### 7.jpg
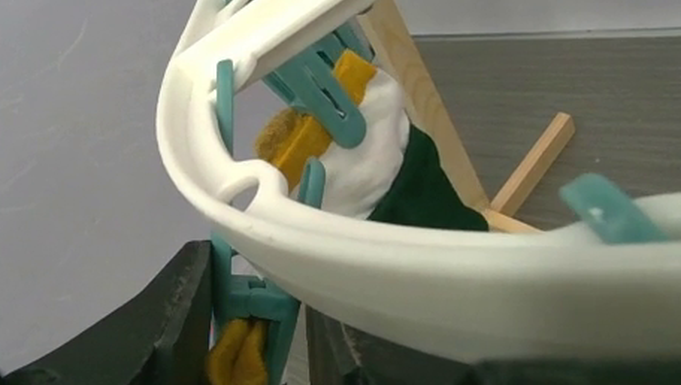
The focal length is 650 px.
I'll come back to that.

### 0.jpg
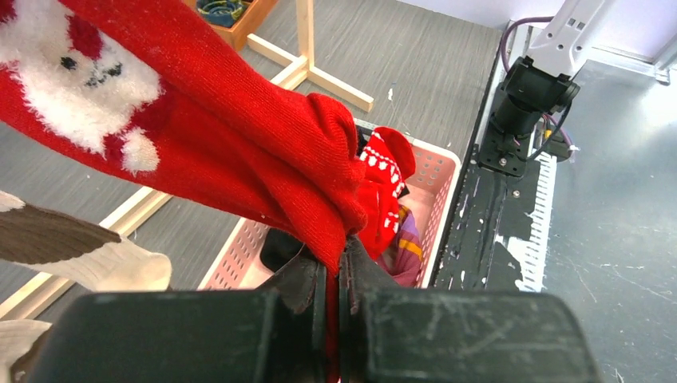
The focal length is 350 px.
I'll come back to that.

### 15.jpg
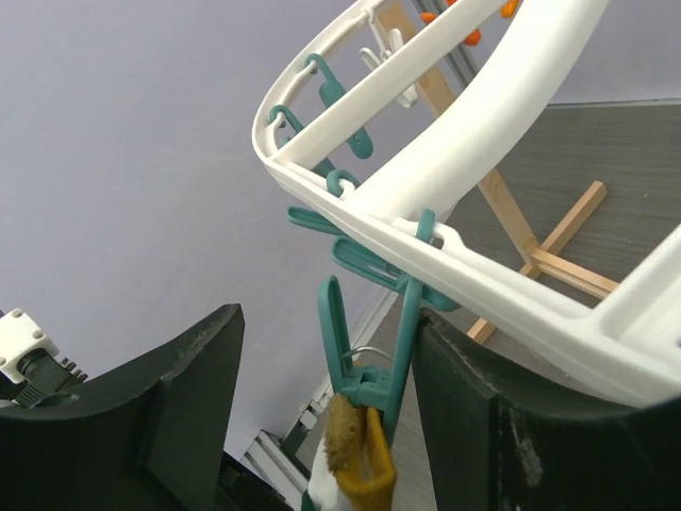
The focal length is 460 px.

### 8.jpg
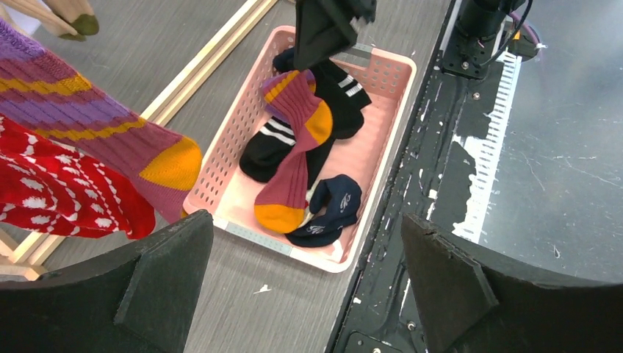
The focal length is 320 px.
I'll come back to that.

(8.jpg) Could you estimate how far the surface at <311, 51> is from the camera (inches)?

Approx. 12.9 in

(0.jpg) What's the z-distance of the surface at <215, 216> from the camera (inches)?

Approx. 18.4 in

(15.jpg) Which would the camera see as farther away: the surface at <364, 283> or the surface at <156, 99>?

The surface at <364, 283>

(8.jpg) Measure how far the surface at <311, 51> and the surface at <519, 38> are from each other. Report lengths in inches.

Approx. 16.0 in

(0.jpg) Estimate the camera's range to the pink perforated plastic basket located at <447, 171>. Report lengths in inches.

Approx. 17.5 in

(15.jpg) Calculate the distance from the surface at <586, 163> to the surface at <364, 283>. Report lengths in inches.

Approx. 15.5 in

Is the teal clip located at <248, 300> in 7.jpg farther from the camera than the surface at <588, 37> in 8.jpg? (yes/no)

No

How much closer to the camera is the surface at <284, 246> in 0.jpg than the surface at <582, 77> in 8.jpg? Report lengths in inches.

3.1 in

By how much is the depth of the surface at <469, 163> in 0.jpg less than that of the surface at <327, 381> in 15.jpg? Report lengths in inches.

8.9 in

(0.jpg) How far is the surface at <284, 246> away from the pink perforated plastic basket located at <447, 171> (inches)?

Approx. 8.9 in

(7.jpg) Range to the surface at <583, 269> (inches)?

Approx. 3.0 in

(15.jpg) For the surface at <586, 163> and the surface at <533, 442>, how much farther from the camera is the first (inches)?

Approx. 24.2 in

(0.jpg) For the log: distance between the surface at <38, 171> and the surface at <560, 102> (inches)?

Approx. 28.7 in

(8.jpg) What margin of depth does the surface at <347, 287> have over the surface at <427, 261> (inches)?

Approx. 11.5 in

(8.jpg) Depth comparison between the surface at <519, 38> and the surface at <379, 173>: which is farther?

The surface at <519, 38>

